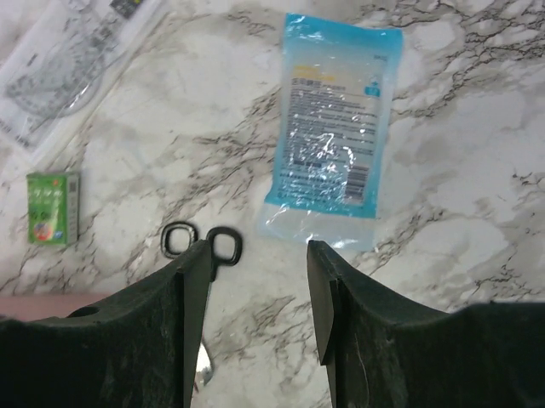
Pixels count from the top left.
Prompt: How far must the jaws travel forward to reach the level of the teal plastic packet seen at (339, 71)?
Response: It's 16.3 centimeters.

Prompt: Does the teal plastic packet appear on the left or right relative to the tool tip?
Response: I'd say right.

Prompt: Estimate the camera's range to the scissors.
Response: Approximately 27.7 centimeters.

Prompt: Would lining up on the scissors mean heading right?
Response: Nope.

